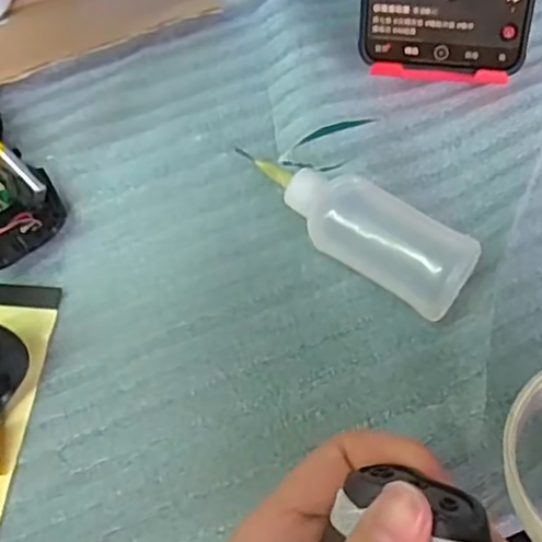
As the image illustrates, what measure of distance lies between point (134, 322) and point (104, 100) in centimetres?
12.8

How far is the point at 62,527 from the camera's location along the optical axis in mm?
268

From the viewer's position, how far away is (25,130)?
0.354m

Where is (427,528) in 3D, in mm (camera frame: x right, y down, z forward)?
(37, 61, 156)

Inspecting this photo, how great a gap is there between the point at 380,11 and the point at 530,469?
0.209m

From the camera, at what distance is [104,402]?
11.34 inches

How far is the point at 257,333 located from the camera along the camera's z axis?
0.956 feet

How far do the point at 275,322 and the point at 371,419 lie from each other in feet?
0.195

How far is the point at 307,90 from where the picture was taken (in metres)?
0.334

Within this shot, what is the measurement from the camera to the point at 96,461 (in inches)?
10.91

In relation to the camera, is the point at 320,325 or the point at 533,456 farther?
the point at 320,325

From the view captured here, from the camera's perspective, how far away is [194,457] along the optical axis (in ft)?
0.891

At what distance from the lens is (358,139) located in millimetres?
320

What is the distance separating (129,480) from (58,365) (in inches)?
2.43

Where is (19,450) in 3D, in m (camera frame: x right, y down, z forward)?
(-0.101, 0.073, 0.286)

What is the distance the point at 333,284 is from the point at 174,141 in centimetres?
11.2

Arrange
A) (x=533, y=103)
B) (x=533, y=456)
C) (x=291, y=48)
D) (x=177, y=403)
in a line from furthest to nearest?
(x=291, y=48), (x=533, y=103), (x=177, y=403), (x=533, y=456)

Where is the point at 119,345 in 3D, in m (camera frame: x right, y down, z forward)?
(-0.064, 0.032, 0.298)

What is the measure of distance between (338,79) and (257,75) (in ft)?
0.145

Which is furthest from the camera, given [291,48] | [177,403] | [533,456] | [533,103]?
[291,48]

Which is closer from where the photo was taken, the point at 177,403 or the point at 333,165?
the point at 177,403

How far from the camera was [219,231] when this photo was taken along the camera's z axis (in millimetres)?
316
